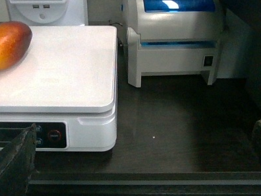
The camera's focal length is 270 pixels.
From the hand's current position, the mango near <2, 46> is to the left.
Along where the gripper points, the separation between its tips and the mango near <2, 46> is 27 centimetres.
